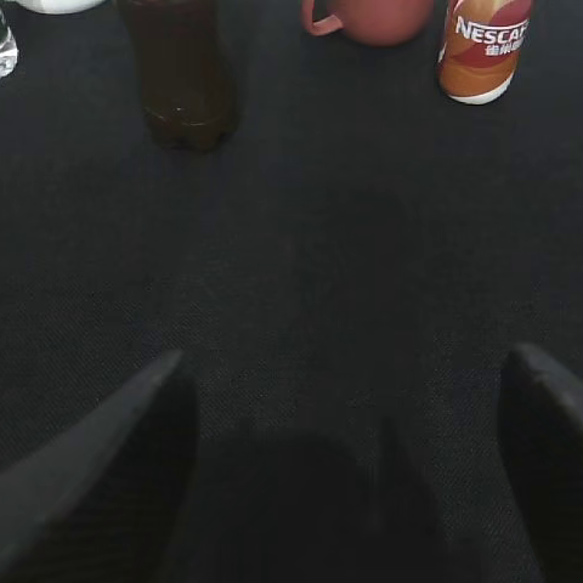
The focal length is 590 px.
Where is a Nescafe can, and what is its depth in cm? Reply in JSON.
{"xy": [487, 49], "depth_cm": 35.1}
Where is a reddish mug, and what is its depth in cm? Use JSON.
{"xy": [368, 18], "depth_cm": 39.6}
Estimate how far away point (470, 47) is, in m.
0.353
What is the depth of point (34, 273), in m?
0.293
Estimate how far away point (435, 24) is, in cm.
43.3
